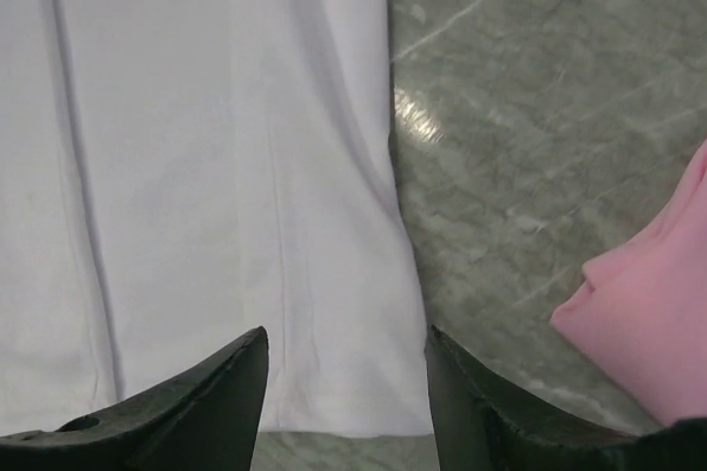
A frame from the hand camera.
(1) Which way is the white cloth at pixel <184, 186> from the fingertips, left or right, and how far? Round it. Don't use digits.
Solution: Left by four inches
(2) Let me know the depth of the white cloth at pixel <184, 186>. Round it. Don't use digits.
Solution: Ten inches
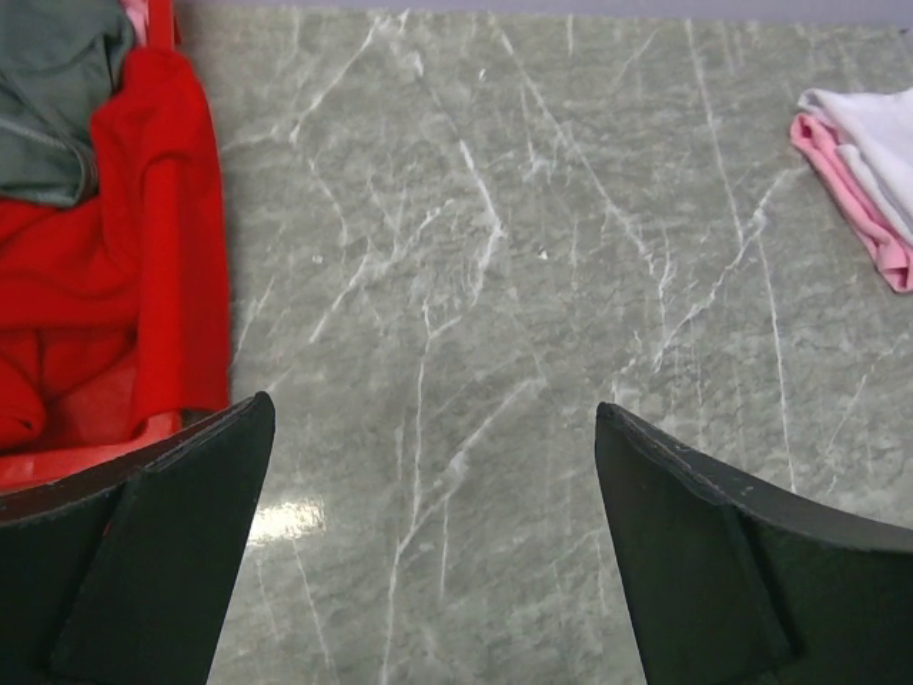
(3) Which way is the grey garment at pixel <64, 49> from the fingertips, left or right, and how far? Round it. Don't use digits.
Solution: Left by nine inches
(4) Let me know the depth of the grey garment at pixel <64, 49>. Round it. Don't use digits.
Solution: Thirteen inches
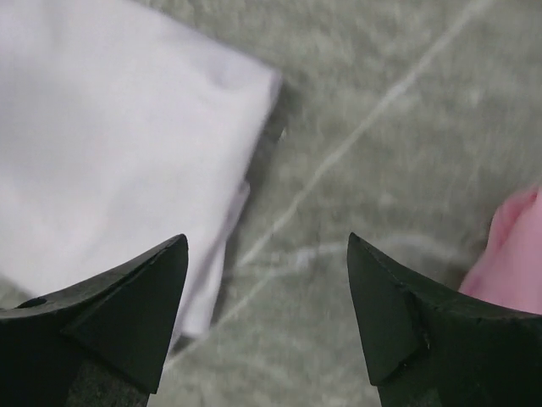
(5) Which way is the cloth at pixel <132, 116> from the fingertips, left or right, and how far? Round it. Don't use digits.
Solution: Left by four inches
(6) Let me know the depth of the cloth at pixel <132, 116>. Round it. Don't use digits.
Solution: Nine inches
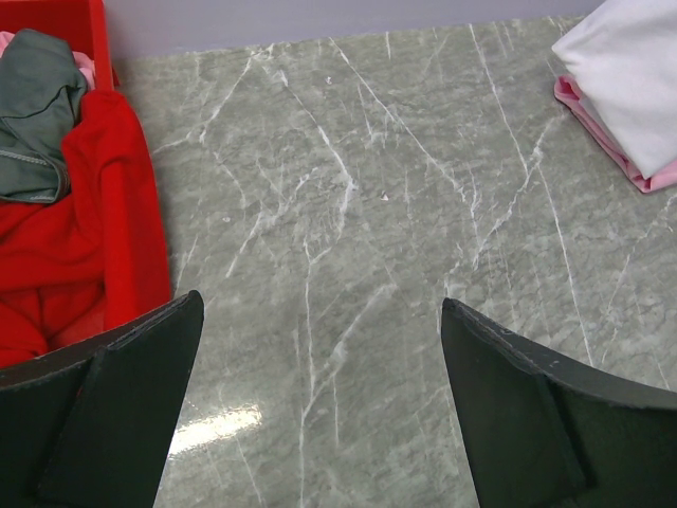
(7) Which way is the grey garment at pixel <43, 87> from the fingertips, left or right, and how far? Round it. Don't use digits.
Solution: Left by eleven inches
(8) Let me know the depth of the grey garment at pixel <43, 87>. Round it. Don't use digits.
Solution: Fifteen inches
